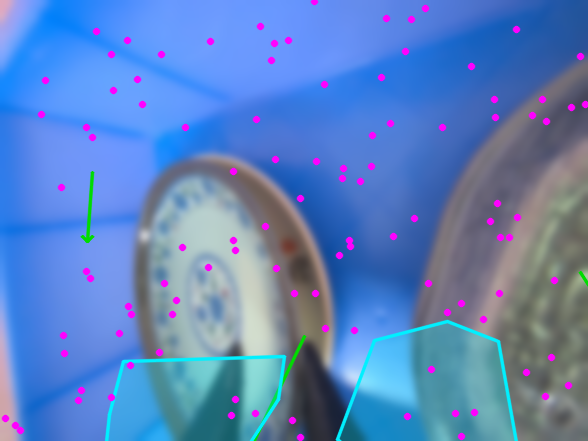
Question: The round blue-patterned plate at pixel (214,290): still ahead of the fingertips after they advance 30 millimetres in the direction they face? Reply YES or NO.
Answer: YES

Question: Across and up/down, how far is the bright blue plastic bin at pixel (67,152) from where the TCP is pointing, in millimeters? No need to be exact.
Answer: 128 millimetres to the left, then 51 millimetres up

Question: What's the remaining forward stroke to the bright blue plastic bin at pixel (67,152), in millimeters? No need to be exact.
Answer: Approx. 93 millimetres

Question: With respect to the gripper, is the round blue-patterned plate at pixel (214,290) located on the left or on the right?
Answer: Left

